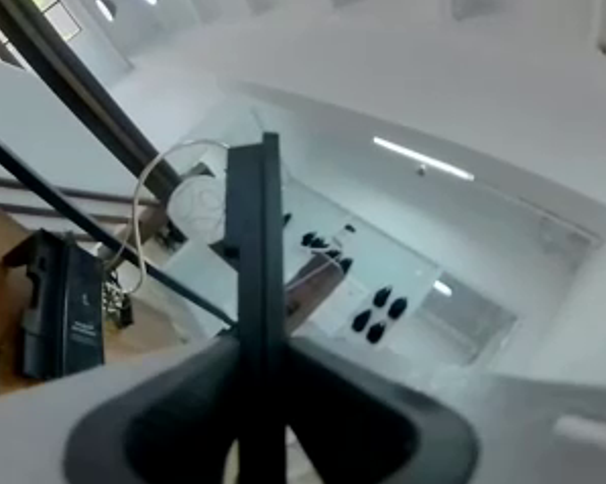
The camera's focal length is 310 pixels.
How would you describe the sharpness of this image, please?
Rather soft and blurry.
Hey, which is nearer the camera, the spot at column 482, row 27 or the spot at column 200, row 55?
the spot at column 482, row 27
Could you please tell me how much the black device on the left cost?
I'm afraid the photo can't tell me its price.
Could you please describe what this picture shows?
A tilted, wide-angle view of a room with pale walls shows a dark gripper in the foreground, a pale surface holding several small dark objects, and a black device with a cable nearby on the left.
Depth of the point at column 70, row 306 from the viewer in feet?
about 1.1 ft
